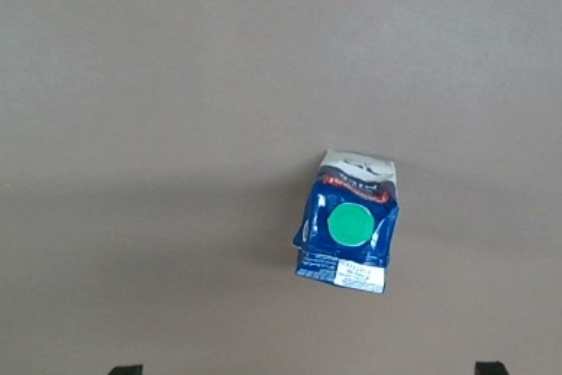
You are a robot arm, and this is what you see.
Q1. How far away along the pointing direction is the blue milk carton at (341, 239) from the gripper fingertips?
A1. 10.1 in

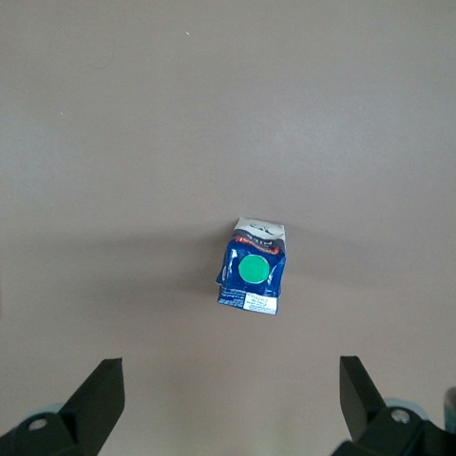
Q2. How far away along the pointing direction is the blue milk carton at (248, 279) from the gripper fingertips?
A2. 9.8 in

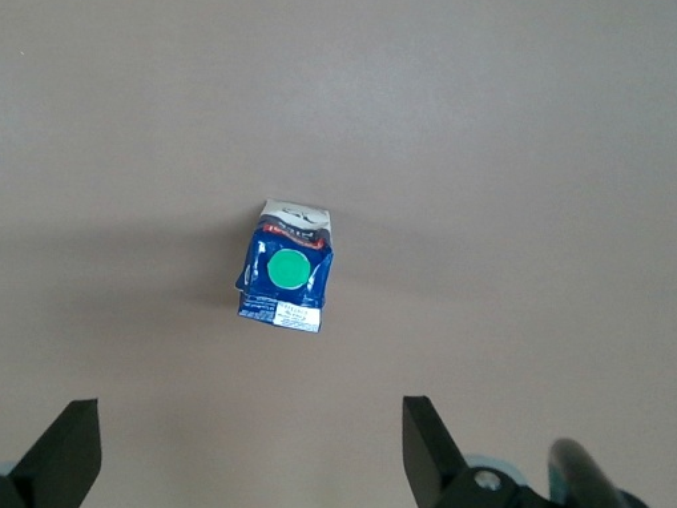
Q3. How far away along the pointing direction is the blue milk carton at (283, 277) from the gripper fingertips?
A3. 10.0 in

